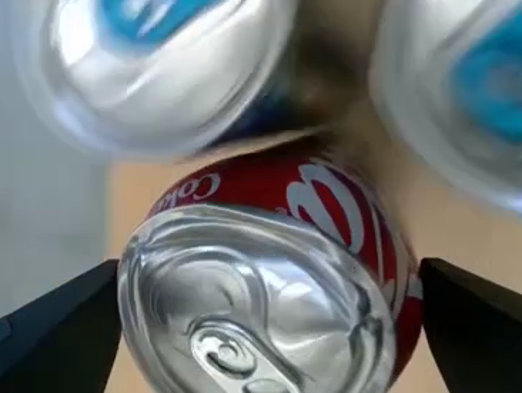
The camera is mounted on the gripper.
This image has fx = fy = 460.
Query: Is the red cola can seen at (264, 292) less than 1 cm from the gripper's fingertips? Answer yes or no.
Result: no
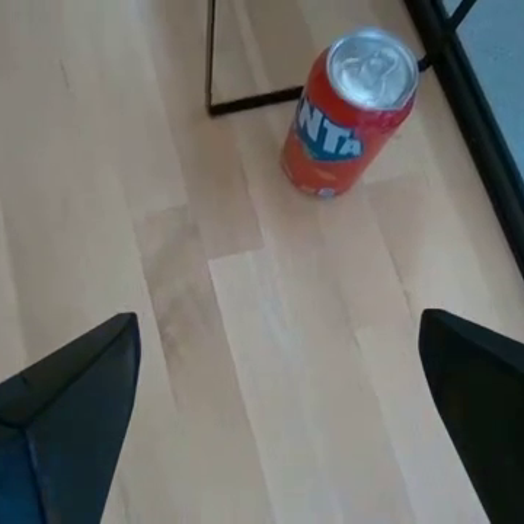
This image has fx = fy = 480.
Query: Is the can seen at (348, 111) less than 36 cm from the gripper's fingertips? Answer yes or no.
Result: yes
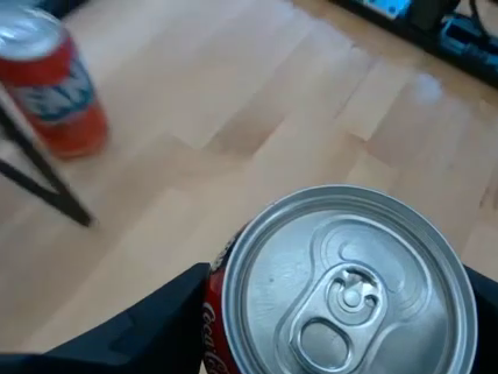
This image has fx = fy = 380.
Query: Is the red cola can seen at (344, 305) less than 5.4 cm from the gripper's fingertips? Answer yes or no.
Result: yes
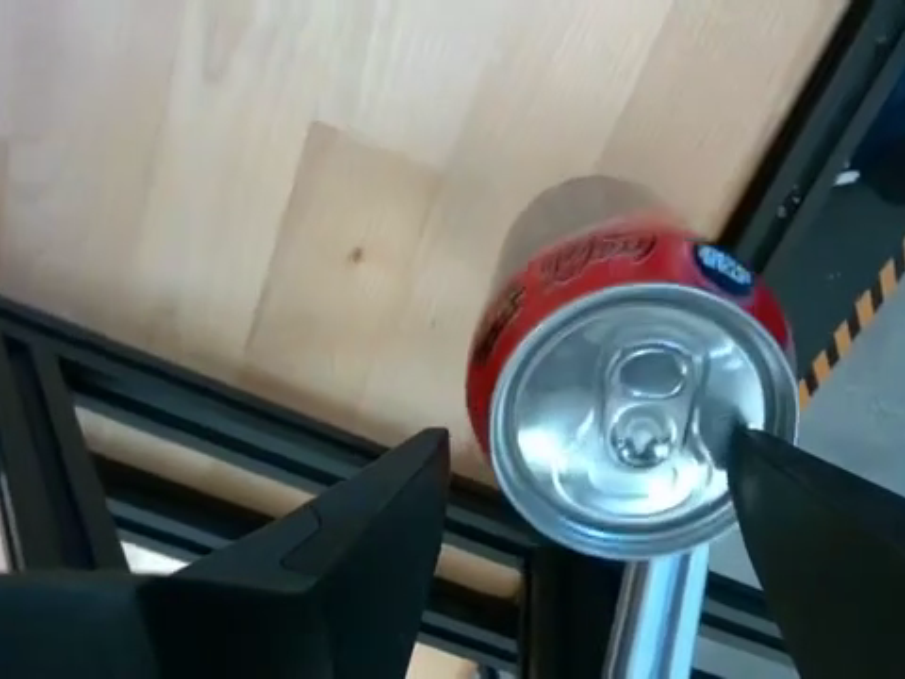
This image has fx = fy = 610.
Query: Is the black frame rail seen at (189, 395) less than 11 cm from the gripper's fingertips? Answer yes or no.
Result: no
